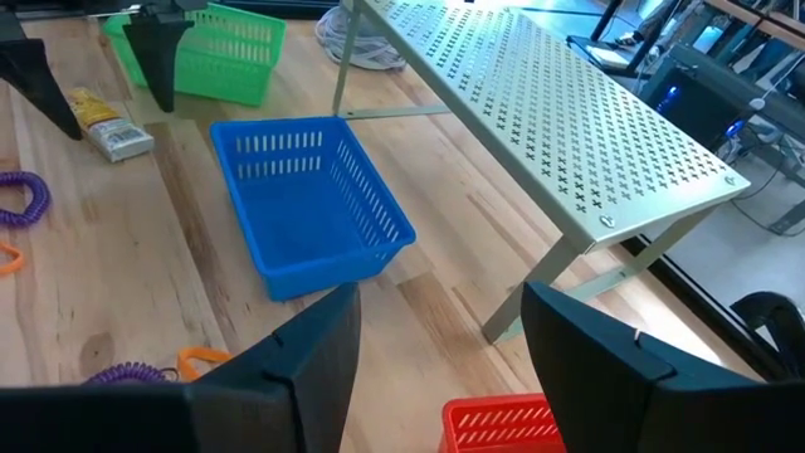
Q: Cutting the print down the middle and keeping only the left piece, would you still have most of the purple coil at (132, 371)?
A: Yes.
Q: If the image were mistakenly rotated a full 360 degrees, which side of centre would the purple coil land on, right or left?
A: Left.
